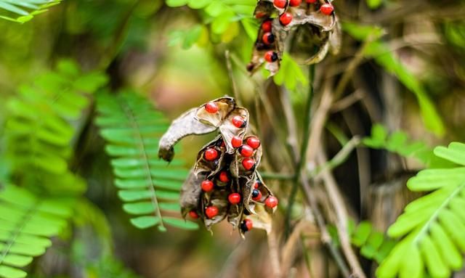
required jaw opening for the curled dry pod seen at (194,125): 1.1 cm.
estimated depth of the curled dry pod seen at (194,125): 35.8 cm.
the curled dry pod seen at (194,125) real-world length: 3.9 cm.
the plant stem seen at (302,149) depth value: 42.7 cm.
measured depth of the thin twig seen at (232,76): 40.1 cm.
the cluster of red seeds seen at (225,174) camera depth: 35.2 cm.
